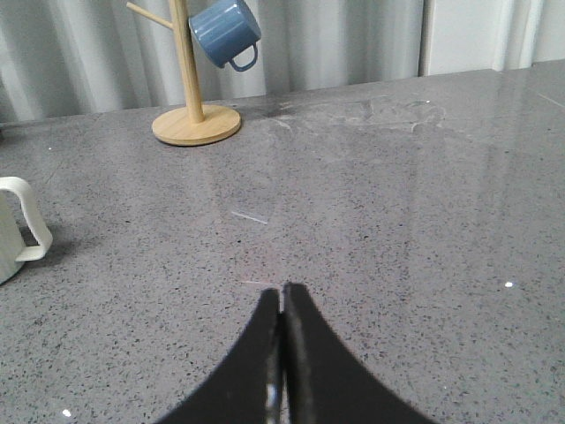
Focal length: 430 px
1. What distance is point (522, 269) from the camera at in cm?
33.6 cm
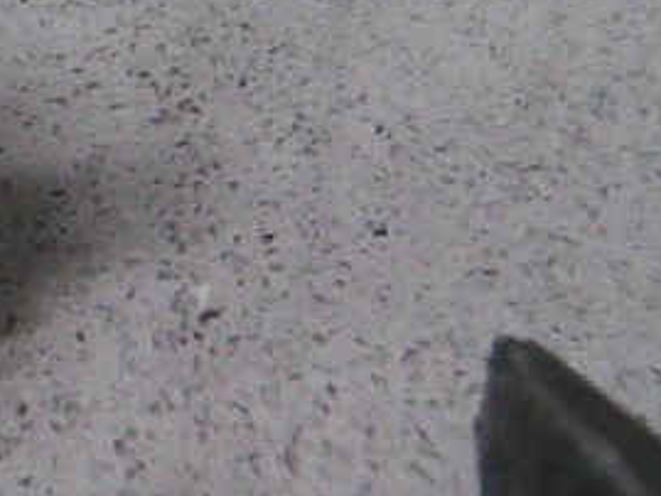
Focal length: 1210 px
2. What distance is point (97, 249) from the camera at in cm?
21.3 cm
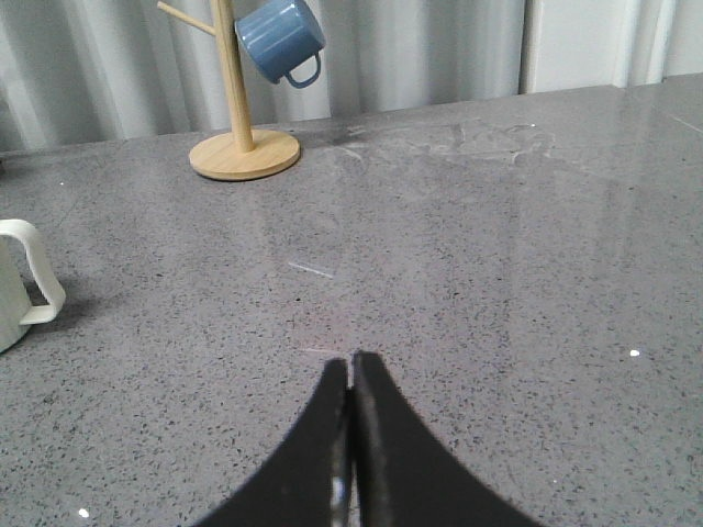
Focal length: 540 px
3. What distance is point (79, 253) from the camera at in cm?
48.1 cm
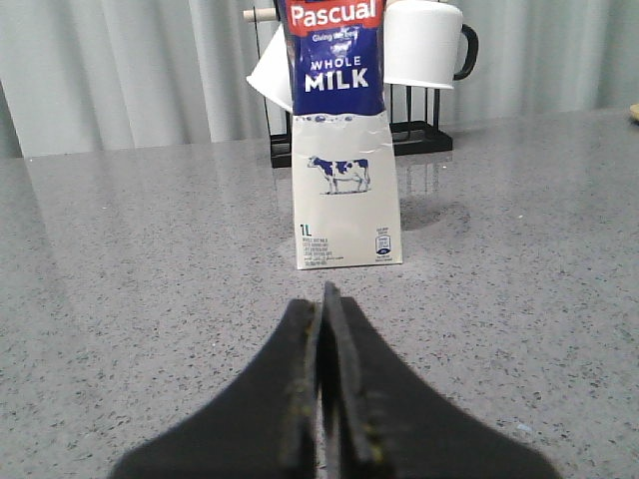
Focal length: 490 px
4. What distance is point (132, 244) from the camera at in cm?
41.4 cm
